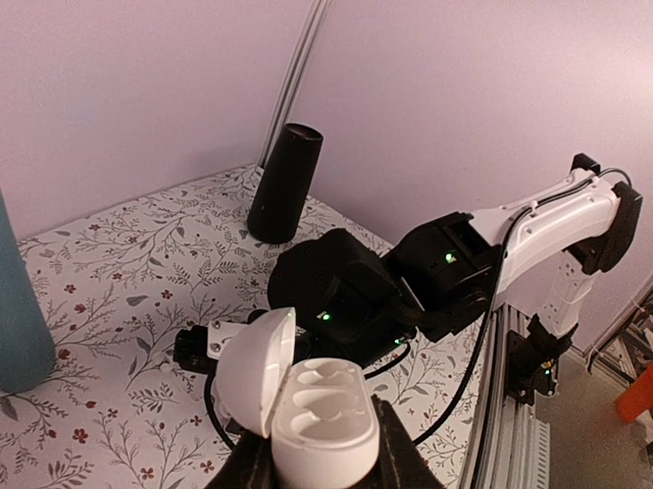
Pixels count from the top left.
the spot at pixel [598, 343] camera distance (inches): 26.1
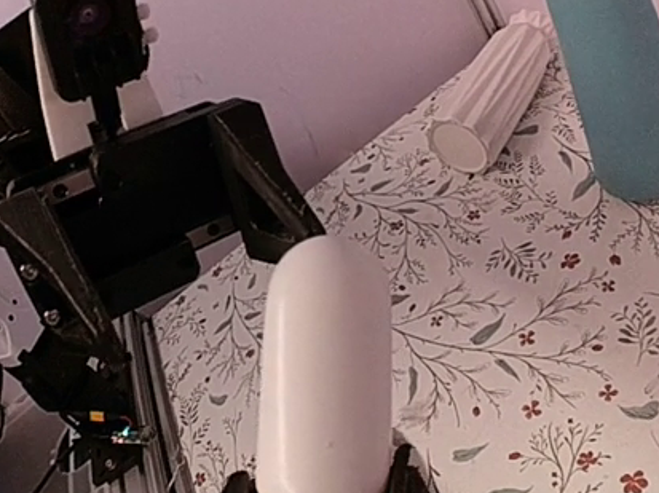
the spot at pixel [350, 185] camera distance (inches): 27.5
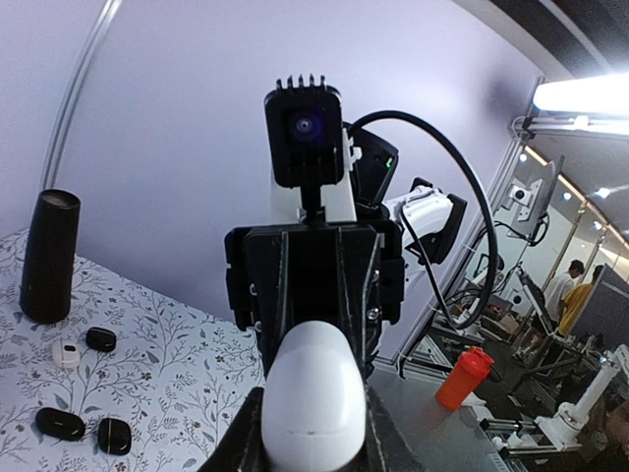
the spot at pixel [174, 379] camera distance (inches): 19.2
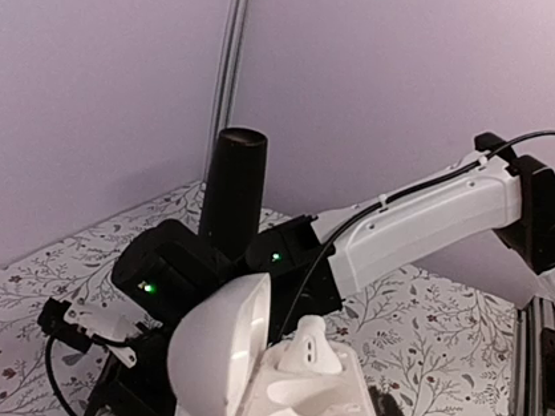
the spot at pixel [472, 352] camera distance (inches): 23.8
